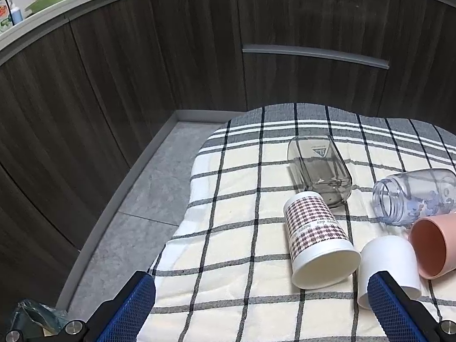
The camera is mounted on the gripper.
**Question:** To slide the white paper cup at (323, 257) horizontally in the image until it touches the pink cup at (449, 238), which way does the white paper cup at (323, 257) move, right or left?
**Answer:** right

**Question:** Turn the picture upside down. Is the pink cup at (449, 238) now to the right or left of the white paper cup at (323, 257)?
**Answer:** left

